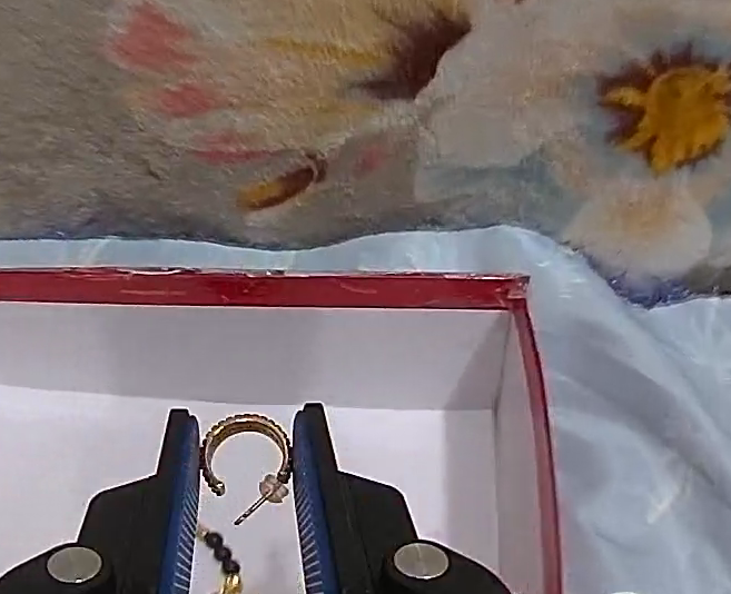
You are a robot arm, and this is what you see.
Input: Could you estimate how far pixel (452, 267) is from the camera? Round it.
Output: About 35 centimeters.
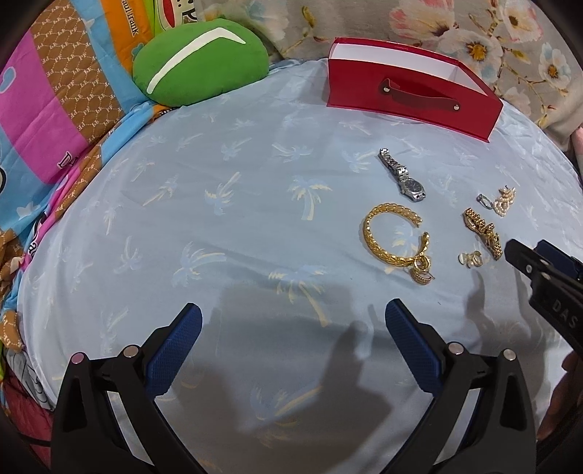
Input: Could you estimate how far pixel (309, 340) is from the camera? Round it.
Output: About 13 centimeters.
